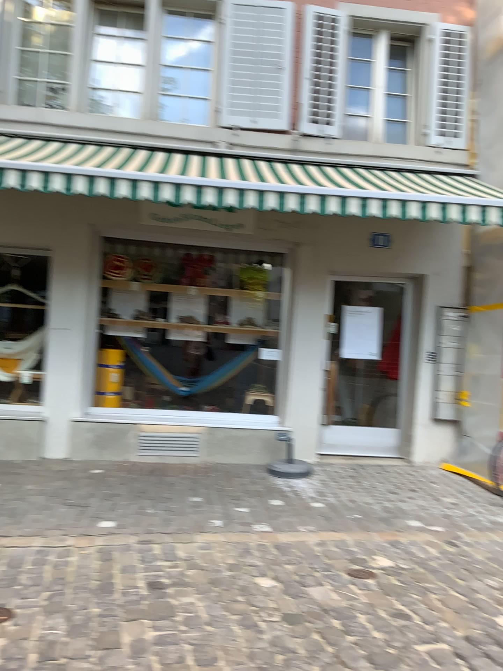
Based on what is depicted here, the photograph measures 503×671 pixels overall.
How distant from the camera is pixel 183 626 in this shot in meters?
2.64

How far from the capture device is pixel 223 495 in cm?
481

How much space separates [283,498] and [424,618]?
206cm

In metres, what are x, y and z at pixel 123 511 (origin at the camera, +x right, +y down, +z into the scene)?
(-0.97, 1.40, 4.28)

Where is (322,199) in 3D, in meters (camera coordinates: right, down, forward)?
(0.59, -1.06, 4.60)

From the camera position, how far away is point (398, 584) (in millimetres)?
3197

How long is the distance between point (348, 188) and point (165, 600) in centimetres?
344

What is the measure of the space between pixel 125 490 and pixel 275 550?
1.72m

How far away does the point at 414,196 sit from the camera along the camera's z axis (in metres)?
4.72

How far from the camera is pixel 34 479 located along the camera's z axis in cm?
495

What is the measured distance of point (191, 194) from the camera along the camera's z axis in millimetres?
4555

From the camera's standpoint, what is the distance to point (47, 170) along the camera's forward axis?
14.5 feet

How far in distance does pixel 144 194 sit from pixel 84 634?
10.3 feet

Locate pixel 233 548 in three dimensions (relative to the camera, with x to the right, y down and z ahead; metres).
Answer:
(-0.11, 1.43, 3.64)

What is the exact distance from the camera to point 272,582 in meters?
3.16

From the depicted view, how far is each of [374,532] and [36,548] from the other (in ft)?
7.58

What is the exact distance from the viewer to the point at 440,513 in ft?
14.7
